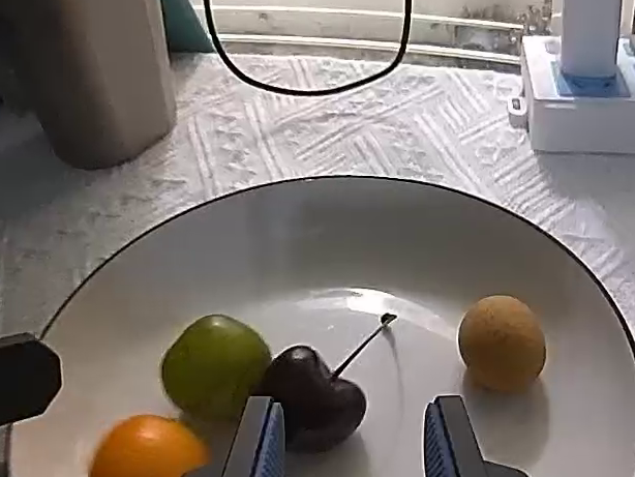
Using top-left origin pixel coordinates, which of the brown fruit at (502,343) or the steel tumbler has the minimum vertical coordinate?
the steel tumbler

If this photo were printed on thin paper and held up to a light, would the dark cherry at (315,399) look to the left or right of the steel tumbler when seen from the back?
left

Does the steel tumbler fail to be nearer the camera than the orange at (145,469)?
yes

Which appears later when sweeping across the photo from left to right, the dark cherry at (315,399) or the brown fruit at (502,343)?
the brown fruit

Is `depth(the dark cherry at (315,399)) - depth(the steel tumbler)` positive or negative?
negative

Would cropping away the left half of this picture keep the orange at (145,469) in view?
no

